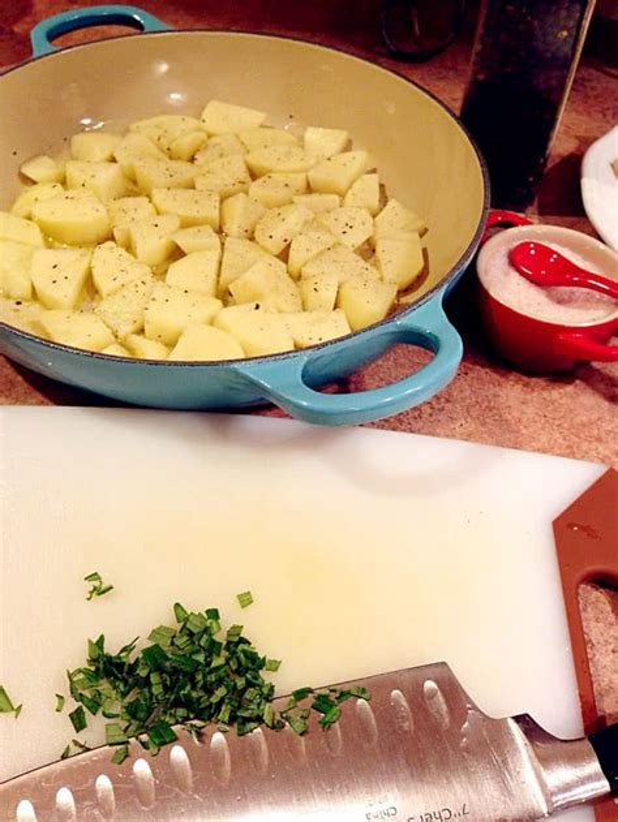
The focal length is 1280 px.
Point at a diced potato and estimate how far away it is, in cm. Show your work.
Position in the image: (256, 328)
Edges: (219, 313), (292, 345)
Size in pixels = sqrt((292 - 219)^2 + (345 - 313)^2) = 80 px
Real size: about 4.5 cm
Depth = focal length * real size / size in pixels = 1280 * 4.5 / 80 = 72.0 cm
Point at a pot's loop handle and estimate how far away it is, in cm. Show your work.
Position in the image: (374, 399)
Edges: (267, 399), (460, 344)
Size in pixels = sqrt((460 - 267)^2 + (399 - 344)^2) = 201 px
Real size: about 10.2 cm
Depth = focal length * real size / size in pixels = 1280 * 10.2 / 201 = 65.0 cm
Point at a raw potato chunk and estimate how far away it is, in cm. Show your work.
Position in the image: (73, 218)
Edges: (33, 211), (110, 227)
Size in pixels = sqrt((110 - 33)^2 + (227 - 211)^2) = 79 px
Real size: about 4.9 cm
Depth = focal length * real size / size in pixels = 1280 * 4.9 / 79 = 79.4 cm
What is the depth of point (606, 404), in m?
0.785
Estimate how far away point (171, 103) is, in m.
0.919
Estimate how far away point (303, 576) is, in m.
0.671
